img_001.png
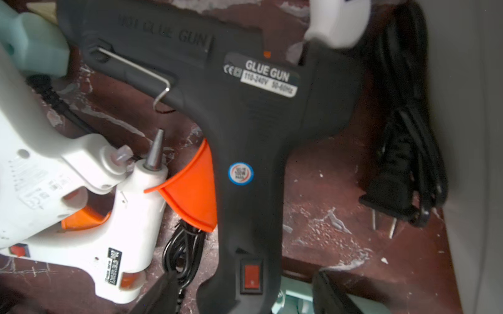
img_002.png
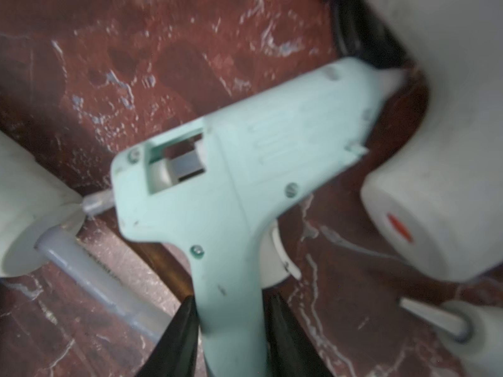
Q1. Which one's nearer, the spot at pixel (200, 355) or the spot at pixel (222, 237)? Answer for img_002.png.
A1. Going with the spot at pixel (222, 237).

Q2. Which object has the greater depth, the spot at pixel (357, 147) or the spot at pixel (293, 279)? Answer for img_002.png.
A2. The spot at pixel (293, 279) is the farther one.

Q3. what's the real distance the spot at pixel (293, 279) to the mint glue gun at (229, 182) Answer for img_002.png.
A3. It's about 0.061 m.

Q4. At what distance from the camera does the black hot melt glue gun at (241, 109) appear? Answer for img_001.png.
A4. Maybe 0.095 m.

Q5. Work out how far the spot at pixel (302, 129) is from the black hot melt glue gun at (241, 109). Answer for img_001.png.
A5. Roughly 0.029 m.

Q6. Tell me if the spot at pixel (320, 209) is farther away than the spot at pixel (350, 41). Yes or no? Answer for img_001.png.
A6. yes

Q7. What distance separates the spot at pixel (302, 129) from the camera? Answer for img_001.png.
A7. Close to 0.097 m.

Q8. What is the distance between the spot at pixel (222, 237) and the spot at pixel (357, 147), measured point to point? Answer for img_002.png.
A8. It comes to 0.054 m.

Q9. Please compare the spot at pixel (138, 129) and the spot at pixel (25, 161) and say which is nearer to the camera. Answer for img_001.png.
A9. The spot at pixel (25, 161) is closer to the camera.

